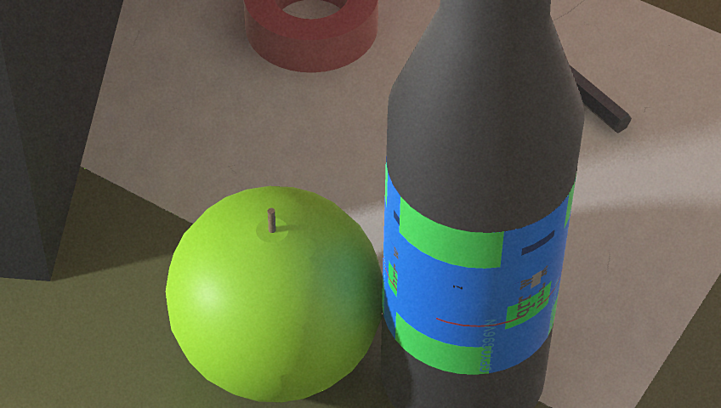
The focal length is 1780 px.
greater camera distance (pixel (212,344), pixel (74,157)) = pixel (74,157)
pixel (517,392) depth from viewpoint = 61.5 centimeters
viewer distance to pixel (90,115) = 72.2 centimeters
pixel (65,133) camera distance = 67.8 centimeters
pixel (240,244) range from camera = 59.6 centimeters
distance from camera to pixel (274,50) = 74.1 centimeters
